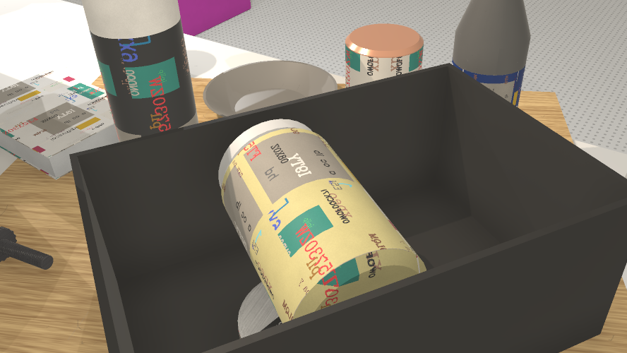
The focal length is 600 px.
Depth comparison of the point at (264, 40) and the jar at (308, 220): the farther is the point at (264, 40).
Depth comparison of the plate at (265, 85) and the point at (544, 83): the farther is the point at (544, 83).
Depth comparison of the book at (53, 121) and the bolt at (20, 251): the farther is the book.
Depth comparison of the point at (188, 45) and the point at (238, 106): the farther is the point at (188, 45).
